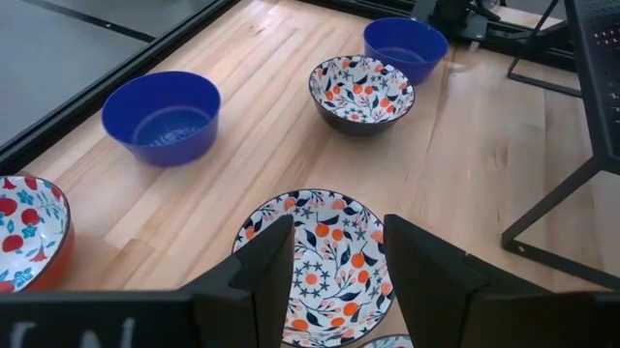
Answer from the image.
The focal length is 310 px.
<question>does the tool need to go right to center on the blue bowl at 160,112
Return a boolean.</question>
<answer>False</answer>
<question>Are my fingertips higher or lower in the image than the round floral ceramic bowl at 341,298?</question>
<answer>Higher</answer>
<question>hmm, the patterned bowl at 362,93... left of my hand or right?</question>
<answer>Right</answer>
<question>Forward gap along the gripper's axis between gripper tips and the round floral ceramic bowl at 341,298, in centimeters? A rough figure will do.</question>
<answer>11 cm</answer>
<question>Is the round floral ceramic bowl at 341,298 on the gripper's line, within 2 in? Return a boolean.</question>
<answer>False</answer>
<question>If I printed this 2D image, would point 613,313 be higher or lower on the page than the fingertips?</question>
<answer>Lower</answer>
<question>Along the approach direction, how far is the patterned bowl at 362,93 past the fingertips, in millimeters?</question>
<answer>314 mm</answer>
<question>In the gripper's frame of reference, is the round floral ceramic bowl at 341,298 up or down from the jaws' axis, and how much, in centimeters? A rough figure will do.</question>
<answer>12 cm down</answer>
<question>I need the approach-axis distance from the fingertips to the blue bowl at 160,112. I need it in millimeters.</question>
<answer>284 mm</answer>
